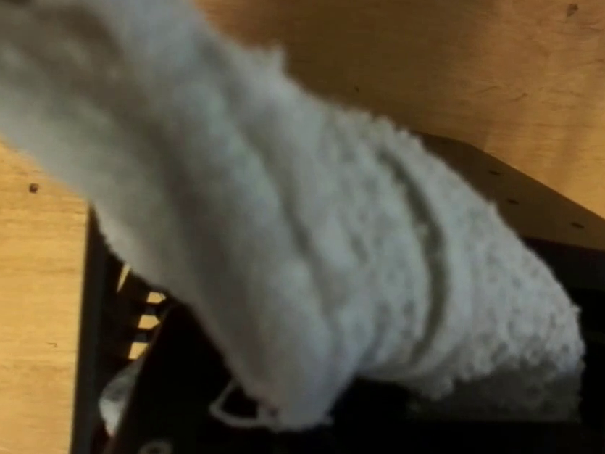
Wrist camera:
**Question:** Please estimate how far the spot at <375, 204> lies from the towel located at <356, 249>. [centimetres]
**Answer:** 0.9 centimetres.

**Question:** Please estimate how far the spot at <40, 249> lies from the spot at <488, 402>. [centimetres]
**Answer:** 22.1 centimetres.

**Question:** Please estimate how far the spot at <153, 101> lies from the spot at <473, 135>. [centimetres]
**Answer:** 19.9 centimetres.

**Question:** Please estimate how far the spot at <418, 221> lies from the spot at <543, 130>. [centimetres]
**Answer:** 19.1 centimetres.

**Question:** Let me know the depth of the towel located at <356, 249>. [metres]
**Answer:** 0.085 metres.

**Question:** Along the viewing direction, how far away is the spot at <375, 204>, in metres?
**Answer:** 0.089 metres.

